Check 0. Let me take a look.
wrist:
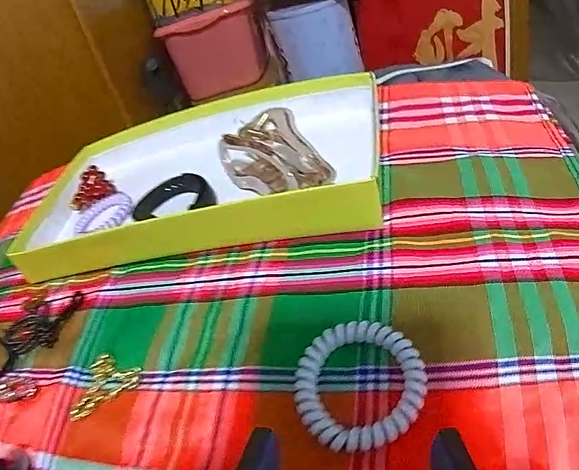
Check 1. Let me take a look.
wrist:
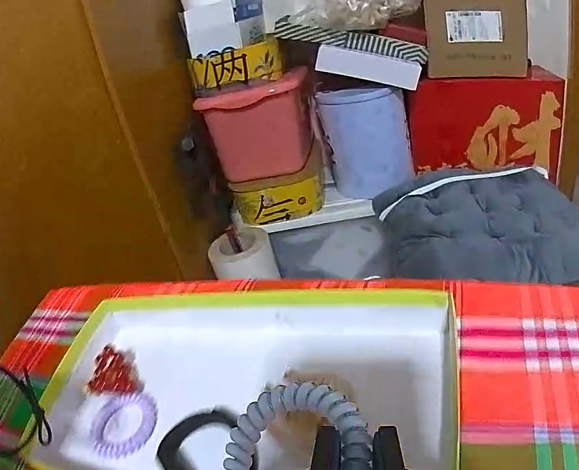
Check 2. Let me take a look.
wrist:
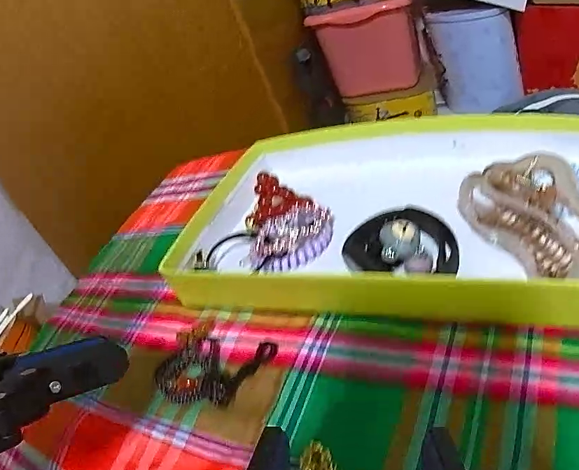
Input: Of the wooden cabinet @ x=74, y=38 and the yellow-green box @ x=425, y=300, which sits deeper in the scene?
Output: The farther one is the wooden cabinet.
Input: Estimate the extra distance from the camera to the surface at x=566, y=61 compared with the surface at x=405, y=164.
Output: The gap is 521 mm.
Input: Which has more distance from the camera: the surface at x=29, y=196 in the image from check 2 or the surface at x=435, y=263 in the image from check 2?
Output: The surface at x=29, y=196 in the image from check 2.
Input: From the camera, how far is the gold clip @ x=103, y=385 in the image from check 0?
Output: 204 mm from the camera.
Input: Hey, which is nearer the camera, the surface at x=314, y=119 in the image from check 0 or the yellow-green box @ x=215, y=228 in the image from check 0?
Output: That would be the yellow-green box @ x=215, y=228 in the image from check 0.
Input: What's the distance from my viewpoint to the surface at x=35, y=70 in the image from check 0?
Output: 670 mm, roughly.
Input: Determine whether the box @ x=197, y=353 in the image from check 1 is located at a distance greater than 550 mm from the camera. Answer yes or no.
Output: no
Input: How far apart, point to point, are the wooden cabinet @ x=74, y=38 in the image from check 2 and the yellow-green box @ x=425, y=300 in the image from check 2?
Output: Roughly 820 mm in a straight line.
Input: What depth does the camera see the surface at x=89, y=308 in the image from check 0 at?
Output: Looks like 255 mm.
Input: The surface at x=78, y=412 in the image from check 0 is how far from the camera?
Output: It's 195 mm away.
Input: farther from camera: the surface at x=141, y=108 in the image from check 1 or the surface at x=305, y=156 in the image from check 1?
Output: The surface at x=305, y=156 in the image from check 1 is deeper.
